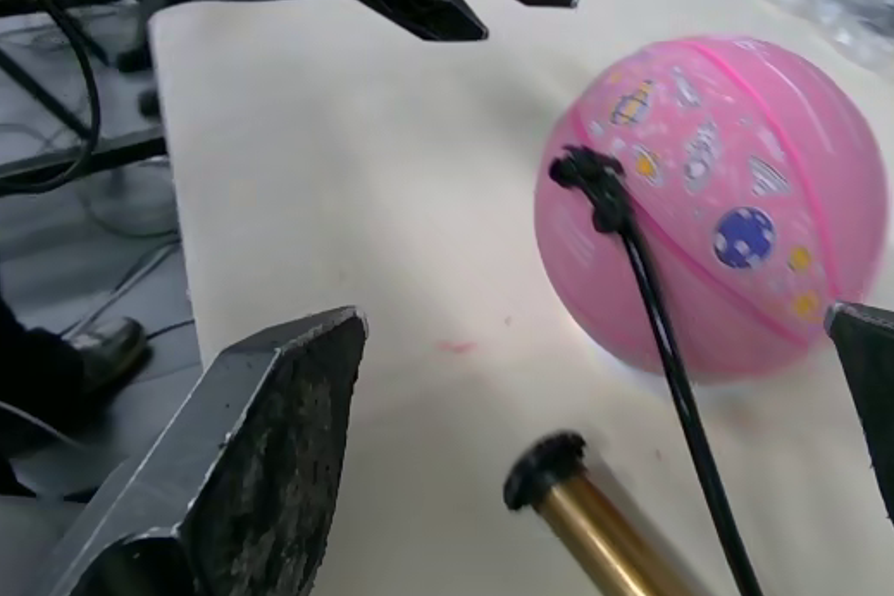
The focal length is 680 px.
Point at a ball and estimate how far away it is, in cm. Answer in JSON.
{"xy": [751, 164], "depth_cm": 26.7}
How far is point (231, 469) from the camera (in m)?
0.06
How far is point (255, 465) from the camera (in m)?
0.07
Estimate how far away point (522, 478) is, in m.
0.31
